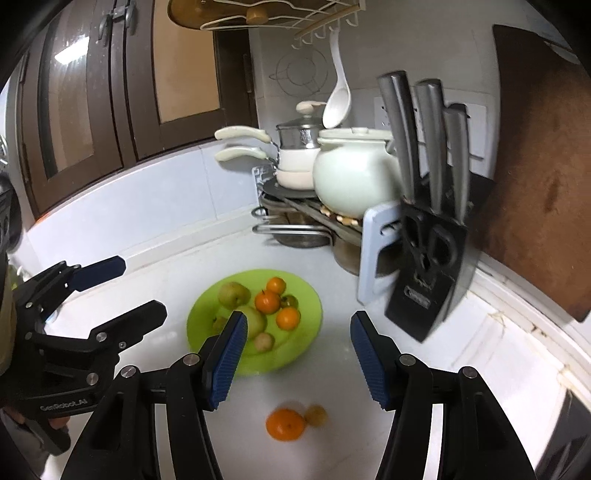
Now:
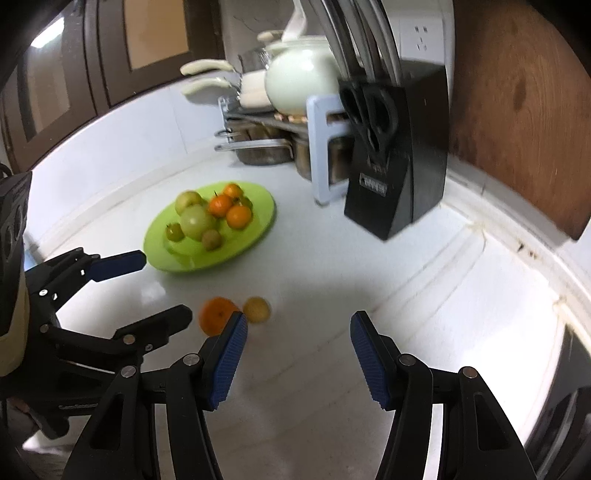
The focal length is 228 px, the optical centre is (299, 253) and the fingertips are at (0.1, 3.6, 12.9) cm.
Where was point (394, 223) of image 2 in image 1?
[431, 329]
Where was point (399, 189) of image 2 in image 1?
[440, 304]
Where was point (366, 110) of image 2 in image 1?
[427, 242]
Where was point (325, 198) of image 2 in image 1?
[368, 300]
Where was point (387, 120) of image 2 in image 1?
[447, 258]
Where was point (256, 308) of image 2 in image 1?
[318, 417]
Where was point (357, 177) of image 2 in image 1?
[402, 287]
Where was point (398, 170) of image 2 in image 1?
[443, 289]
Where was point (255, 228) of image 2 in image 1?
[304, 329]
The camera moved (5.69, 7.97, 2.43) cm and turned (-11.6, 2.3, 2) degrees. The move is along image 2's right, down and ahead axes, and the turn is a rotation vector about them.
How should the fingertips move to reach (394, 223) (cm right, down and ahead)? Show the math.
In image 1: (431, 329)
Lens distortion: too large to triangulate
Depth by eye ≈ 26.4 cm
Right of the camera ≈ 11.8 cm
Down from the camera ≈ -3.7 cm
From the fingertips = (right, down, depth) − fingertips = (11.8, -3.7, 26.4) − (0.1, 3.6, 12.9) = (11.7, -7.3, 13.5) cm
Is that point where the fingertips would close? no
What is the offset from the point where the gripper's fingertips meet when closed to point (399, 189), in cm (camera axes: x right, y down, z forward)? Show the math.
In image 1: (440, 304)
Lens distortion: too large to triangulate
Depth by eye ≈ 23.1 cm
Right of the camera ≈ 11.2 cm
Down from the camera ≈ -7.2 cm
From the fingertips = (right, down, depth) − fingertips = (11.2, -7.2, 23.1) − (0.1, 3.6, 12.9) = (11.1, -10.8, 10.2) cm
Is that point where the fingertips would close? no
